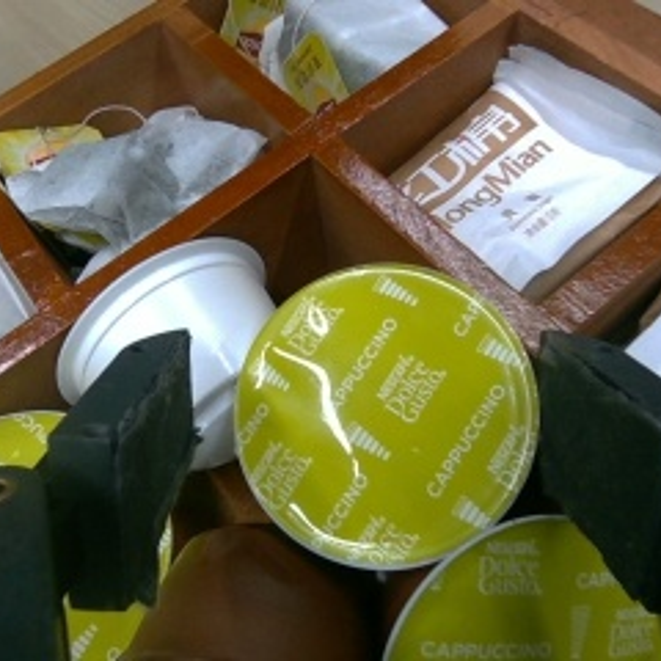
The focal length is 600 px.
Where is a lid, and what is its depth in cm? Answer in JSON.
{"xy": [386, 414], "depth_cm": 10.3}
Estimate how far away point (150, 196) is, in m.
0.135
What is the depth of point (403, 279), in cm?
10.9
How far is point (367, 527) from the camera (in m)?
0.099
